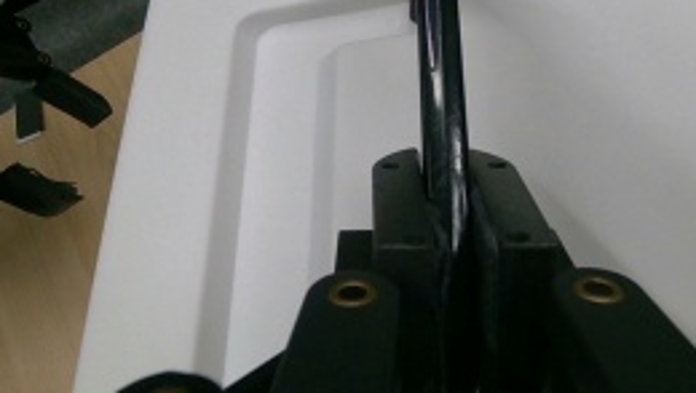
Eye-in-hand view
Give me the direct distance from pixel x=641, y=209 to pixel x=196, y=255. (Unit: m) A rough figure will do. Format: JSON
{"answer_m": 0.09}
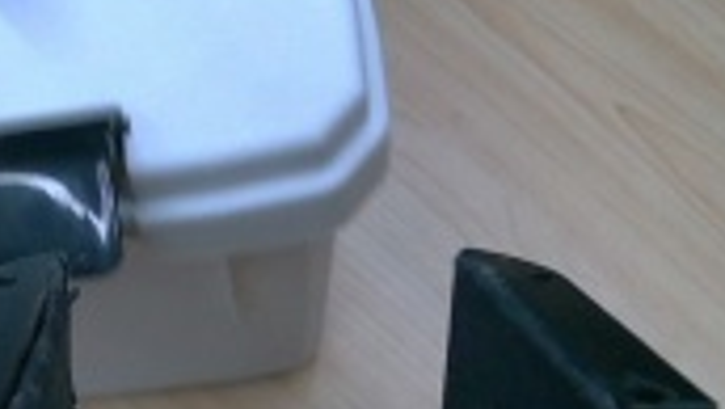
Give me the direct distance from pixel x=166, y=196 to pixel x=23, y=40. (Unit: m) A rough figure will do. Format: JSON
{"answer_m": 0.05}
